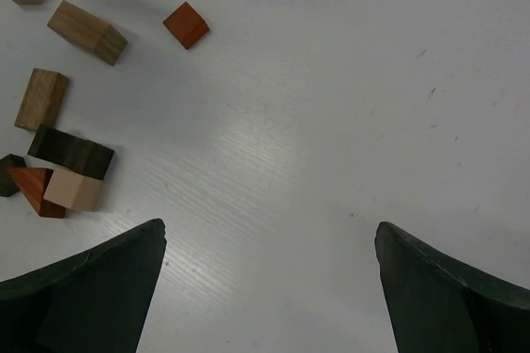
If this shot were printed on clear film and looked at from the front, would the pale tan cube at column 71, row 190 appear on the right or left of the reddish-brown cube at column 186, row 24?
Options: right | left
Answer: left
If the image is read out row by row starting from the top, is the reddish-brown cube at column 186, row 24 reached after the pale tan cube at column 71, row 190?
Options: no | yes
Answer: no
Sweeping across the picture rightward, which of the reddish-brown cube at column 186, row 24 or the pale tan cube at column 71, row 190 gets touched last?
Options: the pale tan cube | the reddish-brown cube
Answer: the reddish-brown cube
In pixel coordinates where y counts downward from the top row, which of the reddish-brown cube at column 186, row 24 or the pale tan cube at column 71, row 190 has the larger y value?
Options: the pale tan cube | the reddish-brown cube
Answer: the pale tan cube
